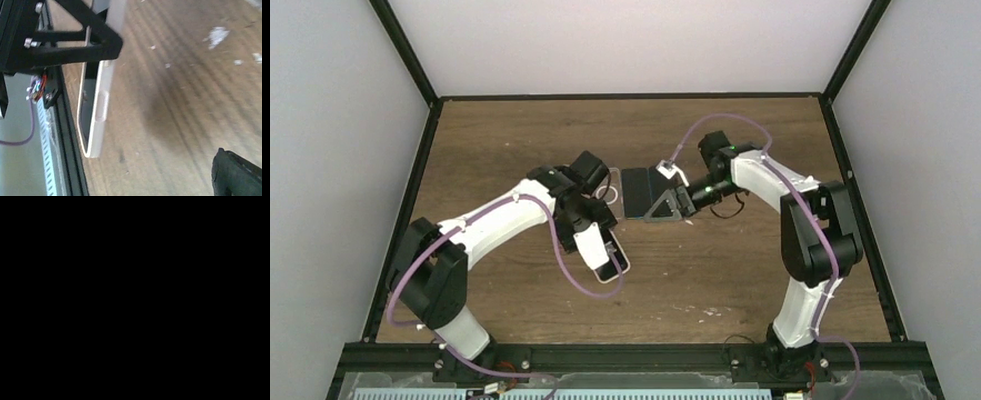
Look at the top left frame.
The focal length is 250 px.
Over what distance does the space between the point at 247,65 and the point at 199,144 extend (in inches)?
3.01

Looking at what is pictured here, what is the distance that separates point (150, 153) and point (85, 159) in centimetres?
13.4

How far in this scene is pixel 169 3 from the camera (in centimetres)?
27.2

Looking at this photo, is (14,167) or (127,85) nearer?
(127,85)

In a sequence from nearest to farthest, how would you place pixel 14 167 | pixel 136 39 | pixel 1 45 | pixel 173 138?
pixel 1 45 → pixel 173 138 → pixel 136 39 → pixel 14 167

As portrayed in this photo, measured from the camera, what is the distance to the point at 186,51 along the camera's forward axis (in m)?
0.248

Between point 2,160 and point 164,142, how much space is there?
25.24 inches

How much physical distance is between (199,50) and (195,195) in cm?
12.7

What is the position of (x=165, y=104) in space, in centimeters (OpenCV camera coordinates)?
(3.4, 0.6, 26.0)

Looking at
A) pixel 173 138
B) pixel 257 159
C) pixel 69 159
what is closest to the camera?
pixel 257 159

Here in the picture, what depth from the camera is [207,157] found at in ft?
0.721

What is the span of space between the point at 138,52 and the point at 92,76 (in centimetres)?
11.8

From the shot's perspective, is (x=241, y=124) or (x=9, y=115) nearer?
(x=241, y=124)

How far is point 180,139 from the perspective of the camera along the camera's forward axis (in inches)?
9.55

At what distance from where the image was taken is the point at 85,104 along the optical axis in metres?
0.213

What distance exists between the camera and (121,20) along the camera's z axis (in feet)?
0.566

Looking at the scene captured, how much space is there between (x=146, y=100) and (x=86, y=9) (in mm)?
151

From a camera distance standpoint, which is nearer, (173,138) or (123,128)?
(173,138)

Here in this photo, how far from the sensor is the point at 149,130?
0.900 feet

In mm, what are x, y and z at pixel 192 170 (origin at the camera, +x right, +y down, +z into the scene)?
(52, 62, 229)

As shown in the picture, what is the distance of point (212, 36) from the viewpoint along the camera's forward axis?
227mm

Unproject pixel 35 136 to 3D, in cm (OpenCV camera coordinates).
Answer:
(-20.7, 8.2, 53.2)

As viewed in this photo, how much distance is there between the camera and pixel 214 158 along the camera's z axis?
94 millimetres
